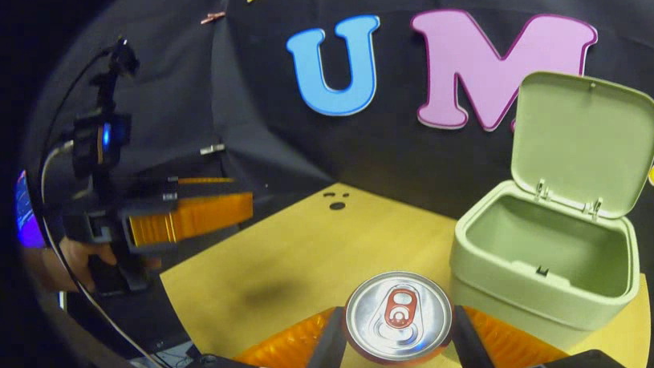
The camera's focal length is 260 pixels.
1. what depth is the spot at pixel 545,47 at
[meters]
around 0.250 meters
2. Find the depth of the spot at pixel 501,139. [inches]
around 16.2 inches
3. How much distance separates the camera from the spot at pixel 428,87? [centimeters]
around 46.7 centimeters
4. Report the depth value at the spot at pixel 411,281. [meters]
around 0.126 meters
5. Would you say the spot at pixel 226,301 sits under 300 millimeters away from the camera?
no
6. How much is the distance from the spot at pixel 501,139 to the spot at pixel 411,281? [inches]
around 17.2 inches
